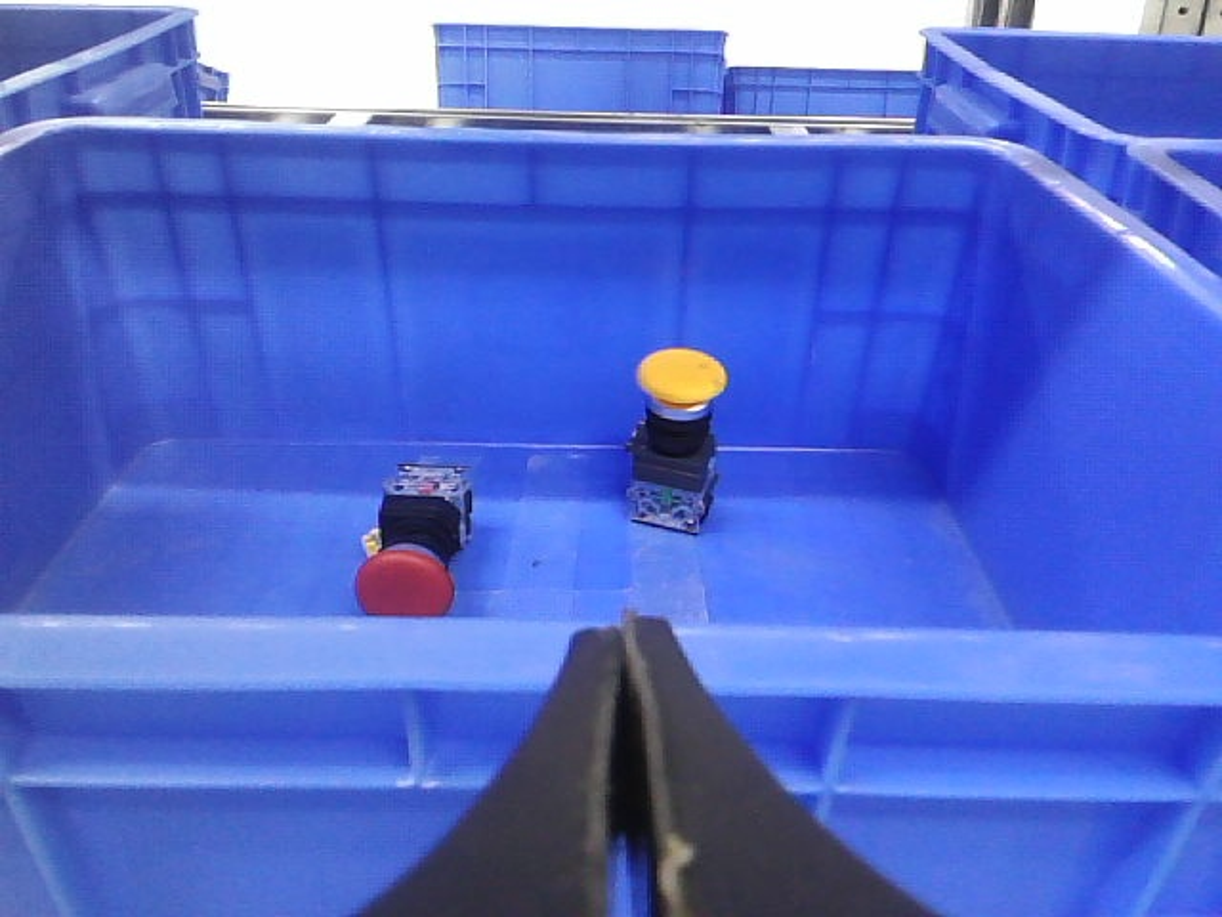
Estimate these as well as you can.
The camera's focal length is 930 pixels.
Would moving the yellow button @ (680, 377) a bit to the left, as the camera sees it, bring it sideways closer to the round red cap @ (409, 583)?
yes

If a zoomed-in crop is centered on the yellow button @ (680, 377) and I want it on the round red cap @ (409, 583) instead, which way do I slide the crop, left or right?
left

